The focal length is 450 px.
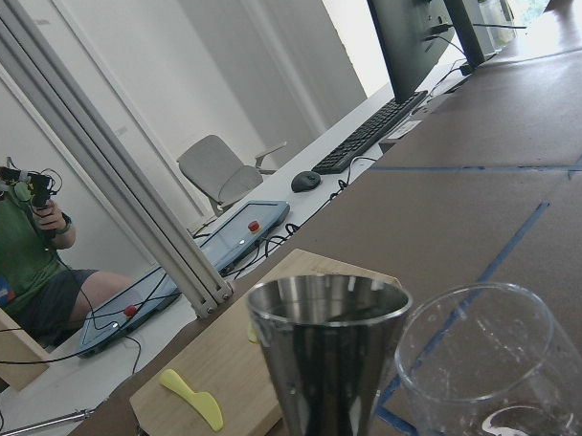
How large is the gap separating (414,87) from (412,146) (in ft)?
0.846

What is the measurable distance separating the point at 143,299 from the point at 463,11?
106.2 centimetres

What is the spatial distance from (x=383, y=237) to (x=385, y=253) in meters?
0.041

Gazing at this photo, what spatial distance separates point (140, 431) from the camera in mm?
560

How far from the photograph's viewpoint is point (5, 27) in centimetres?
55.9

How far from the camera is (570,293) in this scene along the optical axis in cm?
40.8

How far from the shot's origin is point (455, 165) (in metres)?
0.720

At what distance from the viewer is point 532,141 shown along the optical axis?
0.661m

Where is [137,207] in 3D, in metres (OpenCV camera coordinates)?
(-0.223, -0.015, 0.648)

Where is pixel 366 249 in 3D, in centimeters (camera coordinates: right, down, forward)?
(11.0, 4.6, 65.1)

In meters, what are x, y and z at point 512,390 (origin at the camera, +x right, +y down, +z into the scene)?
(0.079, 0.062, 0.157)

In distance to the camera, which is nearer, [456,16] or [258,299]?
[258,299]

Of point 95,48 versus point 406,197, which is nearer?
point 406,197

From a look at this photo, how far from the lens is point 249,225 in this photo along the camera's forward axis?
114.0cm

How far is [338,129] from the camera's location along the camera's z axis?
64.30 inches

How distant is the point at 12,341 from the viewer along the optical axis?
1.130m

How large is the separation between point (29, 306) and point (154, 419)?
113.8 centimetres

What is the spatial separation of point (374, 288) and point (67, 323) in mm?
1501

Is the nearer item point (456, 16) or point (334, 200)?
point (334, 200)

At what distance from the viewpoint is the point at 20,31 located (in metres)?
0.567

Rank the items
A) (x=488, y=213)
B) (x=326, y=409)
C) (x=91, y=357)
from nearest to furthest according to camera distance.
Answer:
(x=326, y=409) < (x=488, y=213) < (x=91, y=357)

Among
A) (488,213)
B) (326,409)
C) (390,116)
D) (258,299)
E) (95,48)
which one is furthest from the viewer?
(95,48)

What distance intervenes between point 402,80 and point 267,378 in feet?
2.537
